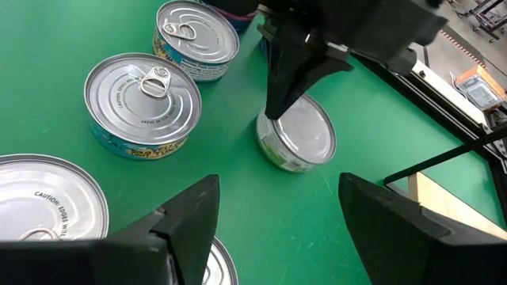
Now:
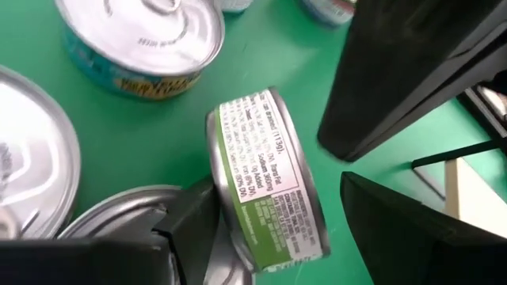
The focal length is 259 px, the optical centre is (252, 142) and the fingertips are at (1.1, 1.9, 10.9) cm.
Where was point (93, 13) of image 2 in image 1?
[110, 109]
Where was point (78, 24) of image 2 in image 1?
[100, 117]
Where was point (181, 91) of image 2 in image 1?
[174, 150]
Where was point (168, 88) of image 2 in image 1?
[164, 150]
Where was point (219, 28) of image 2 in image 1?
[198, 99]
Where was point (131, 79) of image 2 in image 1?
[138, 149]
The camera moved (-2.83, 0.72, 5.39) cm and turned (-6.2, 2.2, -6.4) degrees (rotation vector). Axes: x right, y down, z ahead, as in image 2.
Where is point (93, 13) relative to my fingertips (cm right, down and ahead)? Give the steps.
Match in image 1: (110, 109)
Lens distortion: small
Without the rotation = (110, 109) rotated by (6.2, -2.2, 6.4) degrees = (100, 62)
Disparity in y = 62 - 13 = 49 px
Pixels from centre = 62 - 142 = -80 px
Depth = (focal length * move down - pixels from centre * move ahead) / disparity = (259 * 0.72 - (-80) * 5.39) / 49 = (186.48 - (-431.2)) / 49 = 617.68 / 49 = 12.6 cm
Right of the camera = (x - centre x) * depth / focal length = (93 - 252) * 12.6 / 259 = -7.7 cm
Down from the camera = (y - centre y) * depth / focal length = (13 - 142) * 12.6 / 259 = -6.3 cm
From the fingertips = (right, down, depth) - fingertips = (-7.7, -6.3, 12.6) - (1.1, 1.9, 10.9) = (-8.8, -8.2, 1.7) cm
If I closed now, would that point be between the fingertips? no
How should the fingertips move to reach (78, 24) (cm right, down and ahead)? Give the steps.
Match in image 1: (100, 117)
Lens distortion: small
Without the rotation = (100, 117) rotated by (6.2, -2.2, 6.4) degrees = (89, 69)
Disparity in y = 69 - 24 = 45 px
Pixels from centre = 69 - 142 = -73 px
Depth = (focal length * move down - pixels from centre * move ahead) / disparity = (259 * 0.72 - (-73) * 5.39) / 45 = (186.48 - (-393.47)) / 45 = 579.95 / 45 = 12.9 cm
Right of the camera: about -8.8 cm
Down from the camera: about -6.0 cm
From the fingertips = (right, down, depth) - fingertips = (-8.8, -6.0, 12.9) - (1.1, 1.9, 10.9) = (-9.9, -7.9, 2.0) cm
If I closed now, would that point be between the fingertips? no
